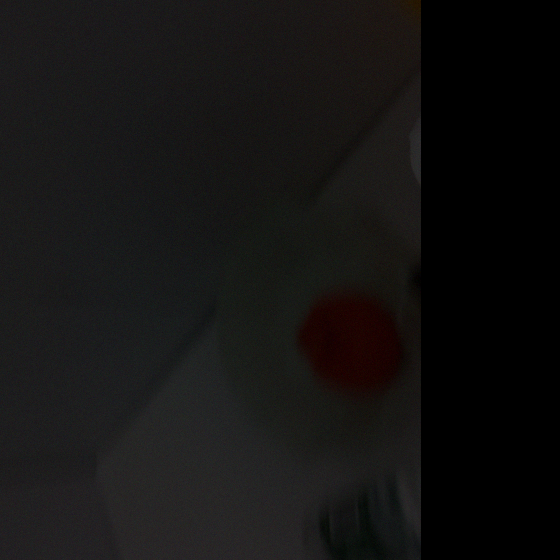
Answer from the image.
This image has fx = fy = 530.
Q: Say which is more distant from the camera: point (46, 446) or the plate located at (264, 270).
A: point (46, 446)
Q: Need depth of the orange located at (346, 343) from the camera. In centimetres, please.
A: 41.5 cm
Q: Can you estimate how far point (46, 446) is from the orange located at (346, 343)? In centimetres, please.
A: 40.6 cm
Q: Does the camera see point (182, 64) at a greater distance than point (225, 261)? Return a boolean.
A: false
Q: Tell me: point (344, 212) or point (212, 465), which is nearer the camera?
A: point (344, 212)
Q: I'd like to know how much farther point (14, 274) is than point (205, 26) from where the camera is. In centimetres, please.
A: 8.7 cm
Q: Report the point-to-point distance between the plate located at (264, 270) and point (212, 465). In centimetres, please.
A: 24.9 cm
